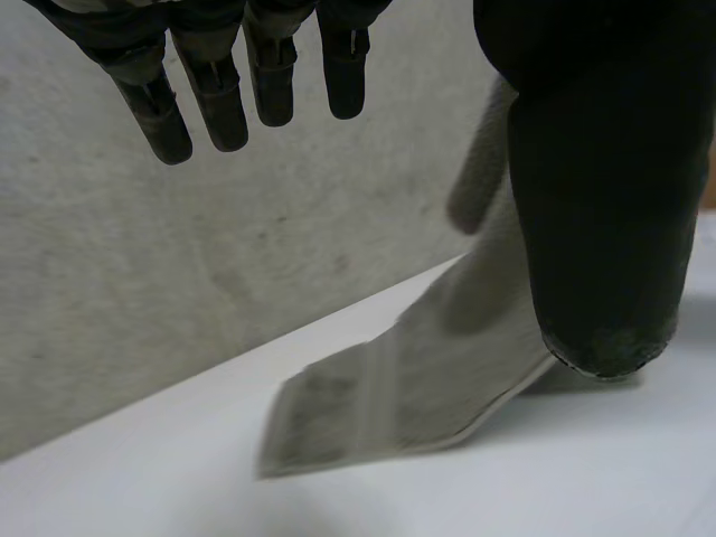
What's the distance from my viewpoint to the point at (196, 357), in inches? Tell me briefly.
23.7 in.
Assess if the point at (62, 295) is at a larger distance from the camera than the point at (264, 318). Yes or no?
No
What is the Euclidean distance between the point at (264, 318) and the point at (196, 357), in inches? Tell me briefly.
Roughly 4.3 in.
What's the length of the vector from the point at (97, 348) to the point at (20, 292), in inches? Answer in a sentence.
They're about 4.1 in apart.
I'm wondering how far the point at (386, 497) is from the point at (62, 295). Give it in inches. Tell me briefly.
Looks like 17.8 in.
